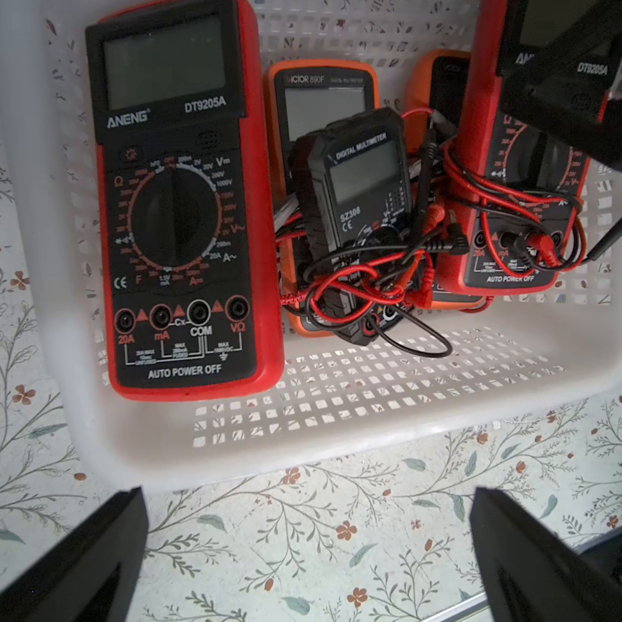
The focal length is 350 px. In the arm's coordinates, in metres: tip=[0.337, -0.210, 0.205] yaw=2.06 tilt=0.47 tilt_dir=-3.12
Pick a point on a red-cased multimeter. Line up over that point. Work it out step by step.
Red-cased multimeter: pixel (192, 301)
Where the gripper would land: (250, 365)
Error right in the picture ≈ -0.035 m
Error up in the picture ≈ 0.051 m
Picture right, in the arm's axes = (cos(yaw), sin(yaw)) = (cos(2.06), sin(2.06)) = (-0.470, 0.883)
Picture up, in the arm's axes = (-sin(yaw), cos(yaw)) = (-0.883, -0.470)
Move = error right × picture right + error up × picture up = -0.035 × (-0.470, 0.883) + 0.051 × (-0.883, -0.470) = (-0.029, -0.055) m
Target = tip + move = (0.337, -0.210) + (-0.029, -0.055) = (0.308, -0.265) m
Distance to move = √((-0.029)² + (-0.055)²) = 0.062 m
Lined up to begin with (within 0.02 m)? 0.062 ≥ 0.02, so no
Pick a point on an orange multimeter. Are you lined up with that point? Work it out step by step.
Orange multimeter: pixel (316, 92)
Where the gripper would land: (250, 365)
Error right in the picture ≈ 0.040 m
Error up in the picture ≈ 0.177 m
Picture right, in the arm's axes = (cos(yaw), sin(yaw)) = (cos(2.06), sin(2.06)) = (-0.470, 0.883)
Picture up, in the arm's axes = (-sin(yaw), cos(yaw)) = (-0.883, -0.470)
Move = error right × picture right + error up × picture up = 0.040 × (-0.470, 0.883) + 0.177 × (-0.883, -0.470) = (-0.175, -0.048) m
Target = tip + move = (0.337, -0.210) + (-0.175, -0.048) = (0.162, -0.258) m
Distance to move = √((-0.175)² + (-0.048)²) = 0.181 m
Lined up (within 0.02 m)? 0.181 ≥ 0.02, so no
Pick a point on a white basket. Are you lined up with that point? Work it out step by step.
White basket: pixel (551, 346)
Where the gripper would land: (250, 365)
Error right in the picture ≈ 0.234 m
Error up in the picture ≈ 0.015 m
Picture right, in the arm's axes = (cos(yaw), sin(yaw)) = (cos(2.06), sin(2.06)) = (-0.470, 0.883)
Picture up, in the arm's axes = (-sin(yaw), cos(yaw)) = (-0.883, -0.470)
Move = error right × picture right + error up × picture up = 0.234 × (-0.470, 0.883) + 0.015 × (-0.883, -0.470) = (-0.123, 0.200) m
Target = tip + move = (0.337, -0.210) + (-0.123, 0.200) = (0.214, -0.010) m
Distance to move = √((-0.123)² + 0.200²) = 0.235 m
Lined up (within 0.02 m)? 0.235 ≥ 0.02, so no
